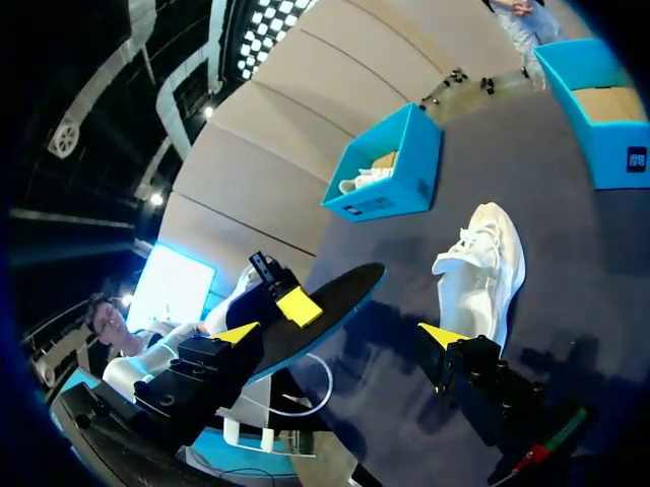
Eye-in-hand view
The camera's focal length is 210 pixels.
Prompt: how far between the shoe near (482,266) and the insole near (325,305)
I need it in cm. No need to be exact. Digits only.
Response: 17

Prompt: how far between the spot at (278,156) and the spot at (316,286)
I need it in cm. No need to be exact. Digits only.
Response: 135

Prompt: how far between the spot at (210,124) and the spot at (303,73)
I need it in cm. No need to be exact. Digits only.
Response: 111

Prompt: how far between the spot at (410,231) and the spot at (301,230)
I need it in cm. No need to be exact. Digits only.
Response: 153

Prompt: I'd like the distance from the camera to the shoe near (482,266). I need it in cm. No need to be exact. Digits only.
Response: 20

